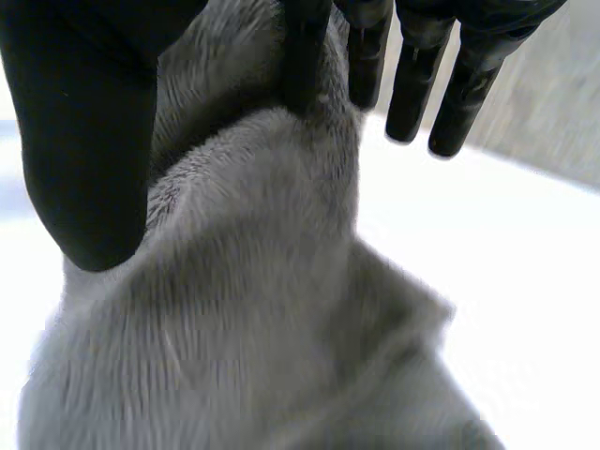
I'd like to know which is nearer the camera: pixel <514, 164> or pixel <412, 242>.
pixel <412, 242>
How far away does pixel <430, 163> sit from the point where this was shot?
62.7 cm
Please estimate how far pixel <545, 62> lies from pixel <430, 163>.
24.2 cm
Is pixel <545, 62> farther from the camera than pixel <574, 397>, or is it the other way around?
pixel <545, 62>
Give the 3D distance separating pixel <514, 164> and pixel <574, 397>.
42.2 cm
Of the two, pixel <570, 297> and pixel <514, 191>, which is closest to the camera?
pixel <570, 297>
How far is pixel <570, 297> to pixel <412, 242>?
19.4 cm
